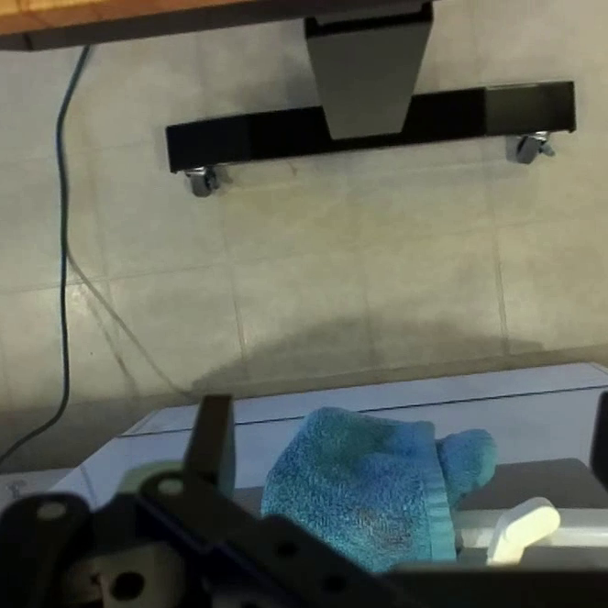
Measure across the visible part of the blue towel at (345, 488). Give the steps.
True span ≈ 12.2 cm
Edges: (266, 476), (457, 505)
Span in the image = √((457 − 266)² + (505 − 476)²) = 193 px
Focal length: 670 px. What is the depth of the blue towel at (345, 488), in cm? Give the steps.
Depth = focal length × true span / span in the image = 670 × 12.2 / 193 = 42.4 cm
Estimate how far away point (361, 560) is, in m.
0.389
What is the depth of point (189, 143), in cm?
104.6
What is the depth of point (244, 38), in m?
1.131
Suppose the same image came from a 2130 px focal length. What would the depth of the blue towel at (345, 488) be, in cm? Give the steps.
Depth = focal length × true span / span in the image = 2130 × 12.2 / 193 = 134.6 cm
